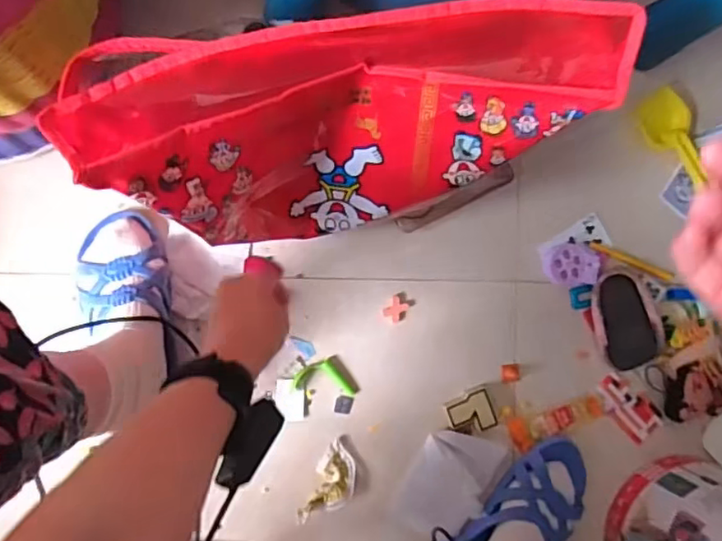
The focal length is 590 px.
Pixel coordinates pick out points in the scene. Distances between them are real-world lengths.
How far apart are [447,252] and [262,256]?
0.753 ft

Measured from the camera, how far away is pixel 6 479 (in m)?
0.355

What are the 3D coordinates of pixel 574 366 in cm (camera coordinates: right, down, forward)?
(28.0, 12.6, 77.0)

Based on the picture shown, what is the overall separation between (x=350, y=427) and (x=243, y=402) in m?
0.310

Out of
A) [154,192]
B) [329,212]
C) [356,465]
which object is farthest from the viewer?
[356,465]

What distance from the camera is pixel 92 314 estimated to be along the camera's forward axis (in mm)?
634

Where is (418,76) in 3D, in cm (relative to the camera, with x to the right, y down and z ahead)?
(5.2, -17.2, 52.3)

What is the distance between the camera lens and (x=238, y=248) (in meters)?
0.696

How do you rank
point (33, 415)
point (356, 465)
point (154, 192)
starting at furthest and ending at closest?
point (356, 465), point (154, 192), point (33, 415)

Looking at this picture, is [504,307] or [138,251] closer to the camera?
[138,251]

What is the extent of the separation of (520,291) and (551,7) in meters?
0.374

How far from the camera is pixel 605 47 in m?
0.480

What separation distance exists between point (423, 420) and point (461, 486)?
0.095m

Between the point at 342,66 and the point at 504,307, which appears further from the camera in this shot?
the point at 504,307

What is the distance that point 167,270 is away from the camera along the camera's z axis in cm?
66.4

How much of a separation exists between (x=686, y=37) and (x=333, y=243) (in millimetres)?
475

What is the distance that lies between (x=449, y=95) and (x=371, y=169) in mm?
108

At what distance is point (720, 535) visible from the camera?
61.9 cm

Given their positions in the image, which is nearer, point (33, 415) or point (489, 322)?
point (33, 415)

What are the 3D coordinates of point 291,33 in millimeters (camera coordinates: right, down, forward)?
(-54, -186, 462)

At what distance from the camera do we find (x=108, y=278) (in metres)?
0.636

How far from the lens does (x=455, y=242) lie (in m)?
0.740

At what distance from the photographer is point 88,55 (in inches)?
18.49
